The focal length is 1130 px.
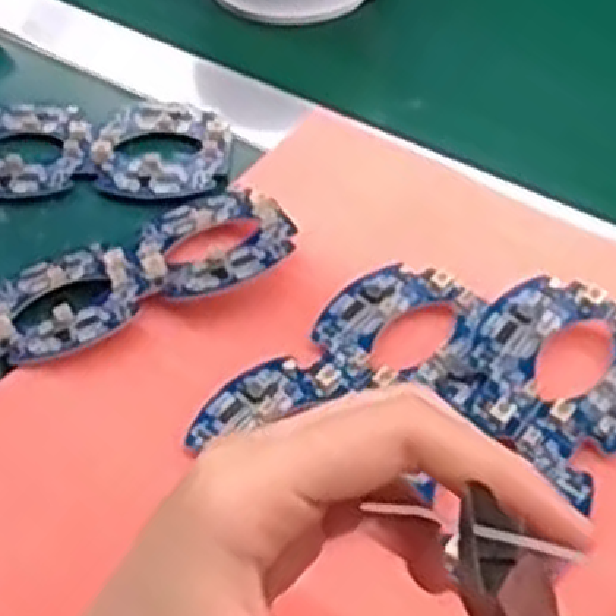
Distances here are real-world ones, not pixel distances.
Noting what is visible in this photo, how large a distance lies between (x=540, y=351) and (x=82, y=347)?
0.547 feet

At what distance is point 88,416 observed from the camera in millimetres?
409

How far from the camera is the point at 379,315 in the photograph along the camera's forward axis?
437 millimetres

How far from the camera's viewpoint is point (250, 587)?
0.24 m

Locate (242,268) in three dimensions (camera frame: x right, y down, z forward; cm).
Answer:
(-2.6, -1.6, 44.2)

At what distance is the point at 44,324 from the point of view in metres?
0.43

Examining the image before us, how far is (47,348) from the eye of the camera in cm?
42.7

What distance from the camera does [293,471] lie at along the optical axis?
245 mm

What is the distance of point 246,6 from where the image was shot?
0.61 meters

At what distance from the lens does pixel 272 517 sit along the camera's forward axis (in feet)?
0.80

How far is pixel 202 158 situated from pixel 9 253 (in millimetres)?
98

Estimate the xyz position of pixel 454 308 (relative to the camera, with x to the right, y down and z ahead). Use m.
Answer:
(0.054, -0.001, 0.443)

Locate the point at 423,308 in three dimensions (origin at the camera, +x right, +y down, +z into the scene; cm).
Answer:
(4.2, -0.1, 44.2)

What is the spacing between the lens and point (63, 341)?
428mm
